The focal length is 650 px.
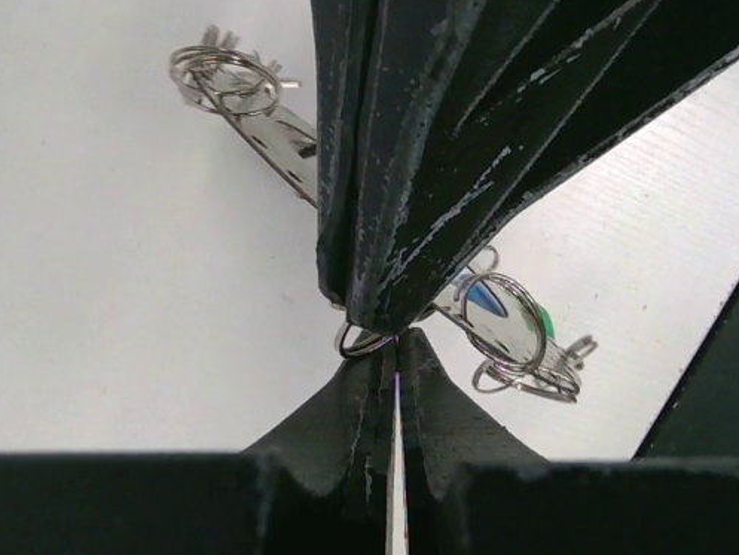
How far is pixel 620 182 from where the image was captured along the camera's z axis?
1.083ft

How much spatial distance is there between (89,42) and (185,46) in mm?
47

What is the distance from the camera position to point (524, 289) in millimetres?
349

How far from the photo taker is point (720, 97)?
0.314 meters

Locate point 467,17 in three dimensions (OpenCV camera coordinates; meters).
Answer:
(0.010, -0.026, 0.064)

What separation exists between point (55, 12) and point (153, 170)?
8.6 centimetres

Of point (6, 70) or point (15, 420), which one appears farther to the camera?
point (15, 420)

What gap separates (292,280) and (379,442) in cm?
27.3

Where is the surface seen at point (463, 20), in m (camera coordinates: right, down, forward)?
(0.009, -0.026, 0.064)

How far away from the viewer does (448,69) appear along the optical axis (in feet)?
0.225

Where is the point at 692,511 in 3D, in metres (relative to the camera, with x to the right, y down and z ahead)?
(0.016, 0.012, 0.031)

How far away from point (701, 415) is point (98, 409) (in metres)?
0.354

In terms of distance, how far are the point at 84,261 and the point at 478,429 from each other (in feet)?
1.046

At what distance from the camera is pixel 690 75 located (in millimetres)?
90

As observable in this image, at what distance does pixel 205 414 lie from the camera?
0.384 meters

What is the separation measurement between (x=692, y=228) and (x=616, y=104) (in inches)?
11.01

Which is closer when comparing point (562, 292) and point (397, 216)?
point (397, 216)

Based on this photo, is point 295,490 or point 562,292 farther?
point 562,292

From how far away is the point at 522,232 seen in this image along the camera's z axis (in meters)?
0.341

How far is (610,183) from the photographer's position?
330mm

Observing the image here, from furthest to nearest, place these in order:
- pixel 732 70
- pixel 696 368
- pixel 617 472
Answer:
1. pixel 696 368
2. pixel 732 70
3. pixel 617 472

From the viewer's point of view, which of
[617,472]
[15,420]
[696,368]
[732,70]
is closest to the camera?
[617,472]

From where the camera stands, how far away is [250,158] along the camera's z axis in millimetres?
333
